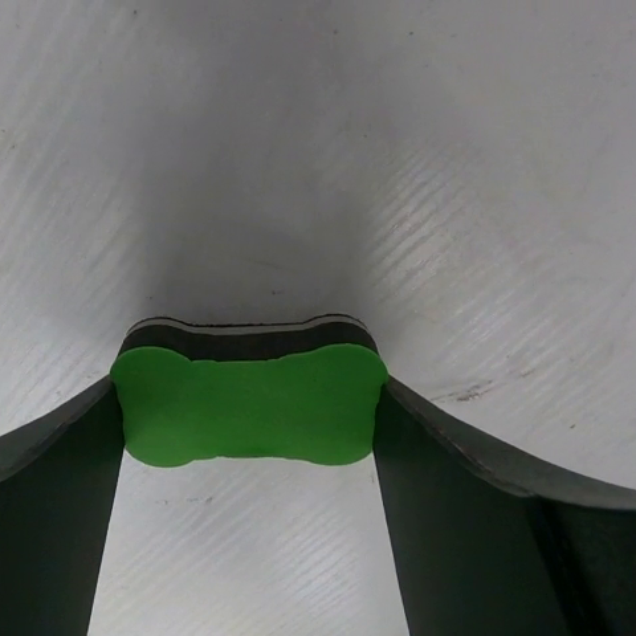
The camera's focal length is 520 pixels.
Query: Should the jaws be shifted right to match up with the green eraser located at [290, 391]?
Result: Yes
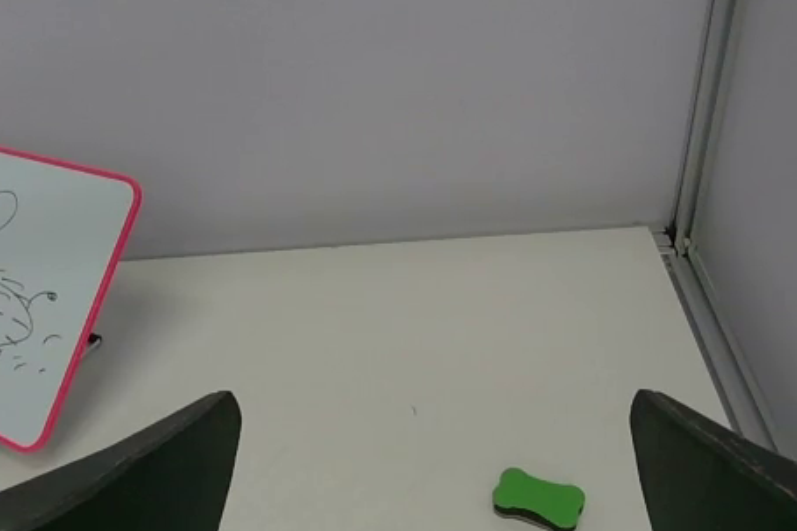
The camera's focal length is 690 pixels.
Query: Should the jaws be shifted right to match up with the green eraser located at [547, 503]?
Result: Yes
